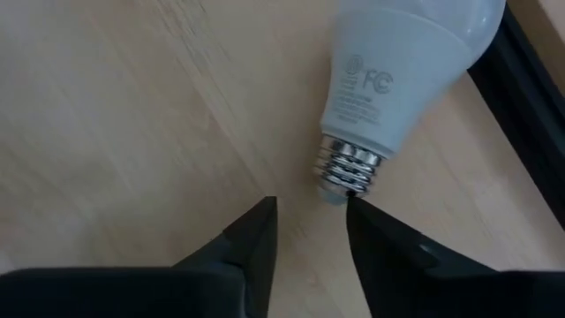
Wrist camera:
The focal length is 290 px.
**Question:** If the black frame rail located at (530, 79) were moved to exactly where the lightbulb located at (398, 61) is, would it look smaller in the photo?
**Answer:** no

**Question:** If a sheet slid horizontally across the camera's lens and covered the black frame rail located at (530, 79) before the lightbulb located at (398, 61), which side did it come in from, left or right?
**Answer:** right

